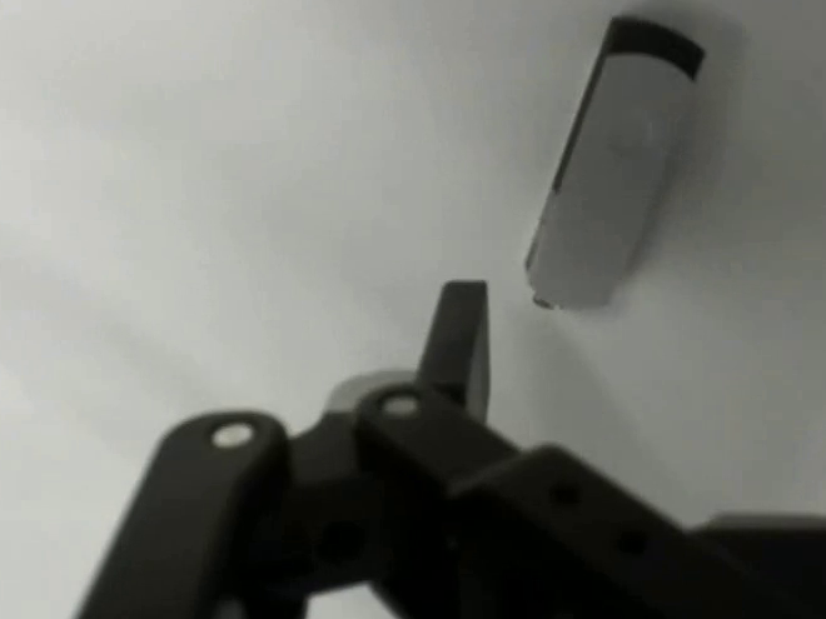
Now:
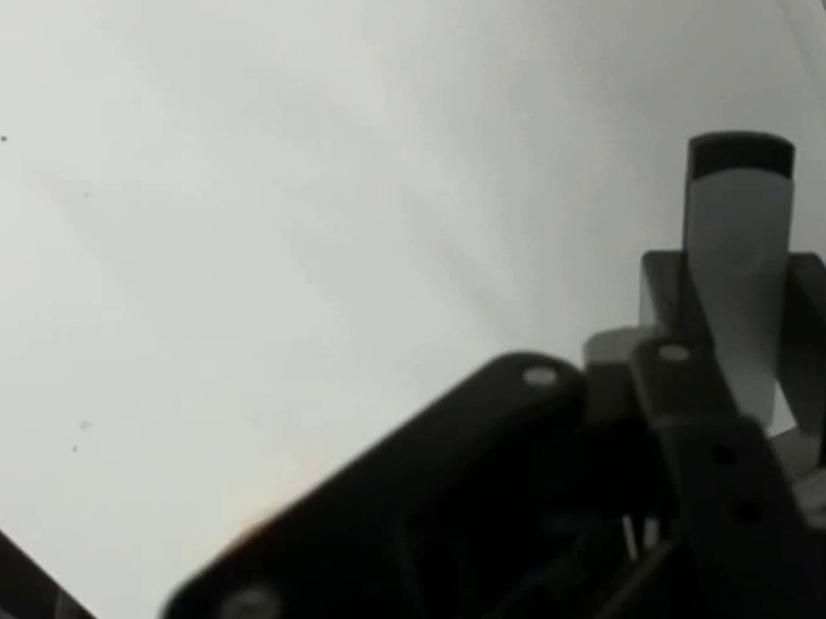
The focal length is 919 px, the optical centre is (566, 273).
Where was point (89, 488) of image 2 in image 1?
out of view
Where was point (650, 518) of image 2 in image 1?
on the gripper
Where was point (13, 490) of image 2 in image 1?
out of view
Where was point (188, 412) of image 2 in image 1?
hidden
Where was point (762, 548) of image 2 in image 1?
on the gripper
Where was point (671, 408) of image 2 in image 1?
on the gripper
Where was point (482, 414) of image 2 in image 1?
on the gripper
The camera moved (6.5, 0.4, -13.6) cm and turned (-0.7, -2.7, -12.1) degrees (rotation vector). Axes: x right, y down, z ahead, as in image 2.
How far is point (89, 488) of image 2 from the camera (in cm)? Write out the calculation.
In image 1: out of view, so can't triangulate
Depth by eye ≈ 37.1 cm
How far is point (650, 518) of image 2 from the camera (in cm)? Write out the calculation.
In image 1: it moves with the camera, so can't triangulate
Depth by eye ≈ 10.8 cm
